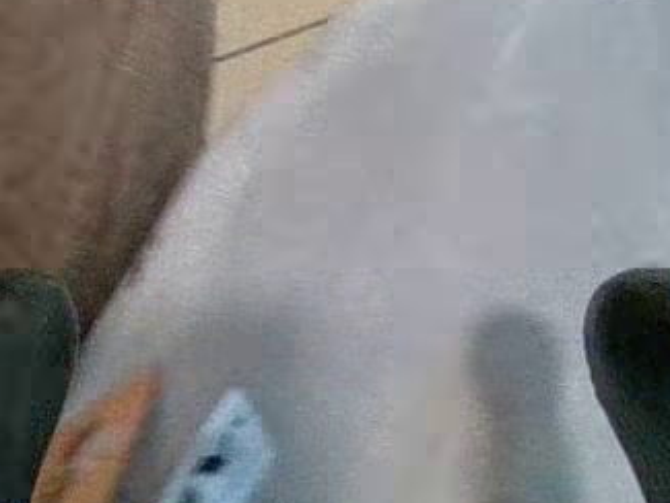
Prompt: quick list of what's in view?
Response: A pale grey surface, a brown surface, a bit of tan floor, an orange item, a light blue item with dark spots, and dark gripper fingers.

Prompt: How much farther away does the point at (530, 126) sit than the point at (231, 372)? Report lengths in cm.
Response: 4

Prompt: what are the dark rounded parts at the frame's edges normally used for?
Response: Gripping and holding objects

Prompt: Where along the depth axis is the point at (104, 132), counting from the camera? Report lengths in cm.
Response: 14

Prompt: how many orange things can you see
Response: Just one

Prompt: closer one? the point at (58, 343) / the point at (450, 85)
Response: point at (58, 343)

Prompt: Give me the range from the camera to the point @ (172, 491). Report lengths in cm.
Response: 11

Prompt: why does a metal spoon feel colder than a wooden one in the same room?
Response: Metal conducts heat away from your hand faster than wood does.

